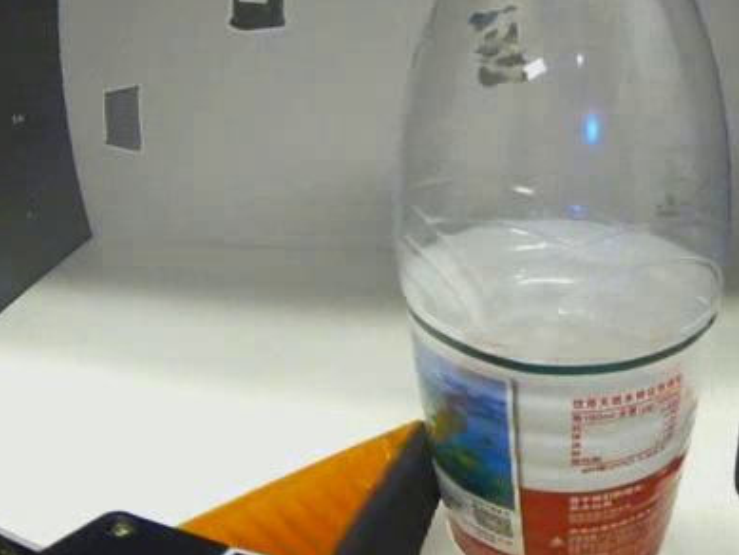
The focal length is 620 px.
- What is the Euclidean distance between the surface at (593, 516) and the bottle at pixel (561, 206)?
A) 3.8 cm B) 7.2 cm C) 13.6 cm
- B
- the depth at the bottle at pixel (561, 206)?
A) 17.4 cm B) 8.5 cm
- B
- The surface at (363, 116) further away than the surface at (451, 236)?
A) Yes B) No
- A
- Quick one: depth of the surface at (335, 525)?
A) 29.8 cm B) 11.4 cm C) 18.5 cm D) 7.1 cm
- B
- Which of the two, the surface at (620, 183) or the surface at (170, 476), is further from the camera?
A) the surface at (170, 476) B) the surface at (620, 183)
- A
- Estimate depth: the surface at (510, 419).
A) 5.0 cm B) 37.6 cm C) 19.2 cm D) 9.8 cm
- D
